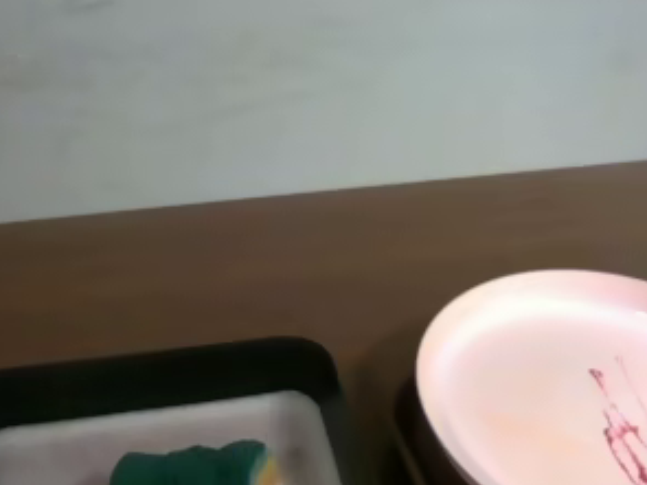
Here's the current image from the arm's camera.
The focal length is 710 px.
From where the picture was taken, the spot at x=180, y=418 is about 354 mm away.
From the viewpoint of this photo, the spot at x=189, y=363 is 356 mm away.
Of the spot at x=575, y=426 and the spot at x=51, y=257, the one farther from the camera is the spot at x=51, y=257.
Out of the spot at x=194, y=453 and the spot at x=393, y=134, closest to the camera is the spot at x=194, y=453.
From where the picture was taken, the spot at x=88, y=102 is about 580 mm away.
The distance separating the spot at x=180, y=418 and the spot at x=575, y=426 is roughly 195 mm.
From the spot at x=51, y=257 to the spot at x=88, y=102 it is 133 mm.
